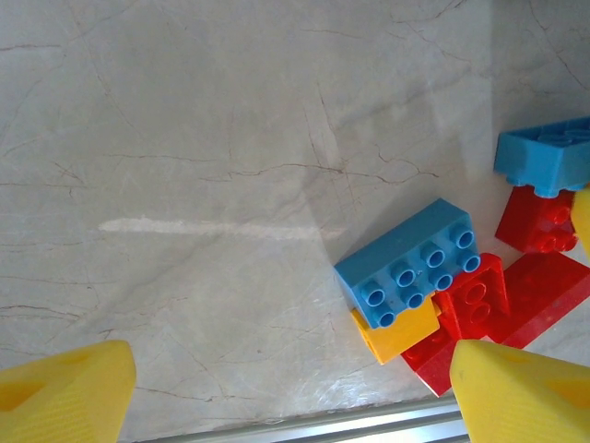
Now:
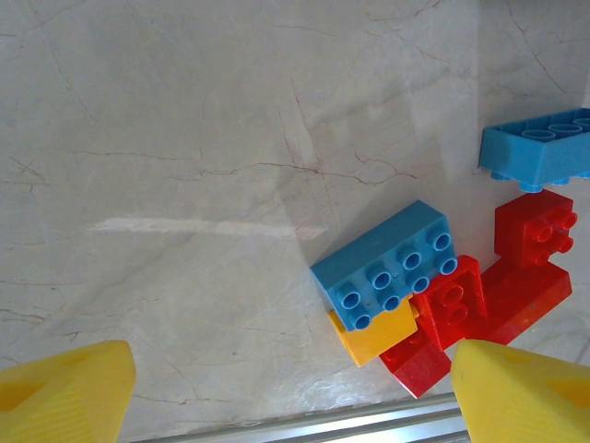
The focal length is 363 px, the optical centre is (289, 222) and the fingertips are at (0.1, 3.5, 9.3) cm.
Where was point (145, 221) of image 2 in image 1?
[175, 222]
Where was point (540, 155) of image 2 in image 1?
[557, 160]
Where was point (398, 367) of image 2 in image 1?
[420, 365]
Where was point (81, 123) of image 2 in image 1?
[118, 127]
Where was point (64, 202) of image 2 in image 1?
[101, 204]
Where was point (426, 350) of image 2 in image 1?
[448, 348]
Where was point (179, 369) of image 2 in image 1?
[206, 367]
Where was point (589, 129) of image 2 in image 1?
out of view
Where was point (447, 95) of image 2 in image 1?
[469, 94]
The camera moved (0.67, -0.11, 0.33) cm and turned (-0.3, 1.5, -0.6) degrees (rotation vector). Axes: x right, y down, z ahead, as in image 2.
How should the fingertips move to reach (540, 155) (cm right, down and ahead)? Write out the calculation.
In image 1: (557, 160)
Lens distortion: small
With the camera's turn undone = (557, 160) rotated by (0.3, -1.5, 0.6) degrees = (543, 162)
Shift in y = 162 - 155 = 7 px, too small to triangulate
Estimated depth ≈ 14.7 cm
Right of the camera ≈ 10.3 cm
Down from the camera ≈ -2.8 cm
From the fingertips = (right, down, depth) - fingertips = (10.3, -2.8, 14.7) - (0.1, 3.5, 9.3) = (10.2, -6.3, 5.4) cm
If I closed now, would that point be between the fingertips? no
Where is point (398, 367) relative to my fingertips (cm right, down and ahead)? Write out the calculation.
In image 1: (420, 365)
Lens distortion: small
With the camera's turn undone = (420, 365) rotated by (0.3, -1.5, 0.6) degrees = (408, 363)
Shift in x = 408 - 398 = 10 px
Pixels from centre = 408 - 289 = 119 px
Depth = (focal length · move right - pixels from centre · move ahead) / shift = (363 · 0.67 - 119 · 0.33) / 10 = (243.21 - 39.27) / 10 = 203.94 / 10 = 20.4 cm
Right of the camera = (x - centre x) · depth / focal length = (398 - 289) · 20.4 / 363 = 6.1 cm
Down from the camera = (y - centre y) · depth / focal length = (367 - 222) · 20.4 / 363 = 8.1 cm
From the fingertips = (right, down, depth) - fingertips = (6.1, 8.1, 20.4) - (0.1, 3.5, 9.3) = (6.0, 4.6, 11.1) cm
If I closed now, would that point be between the fingertips? no
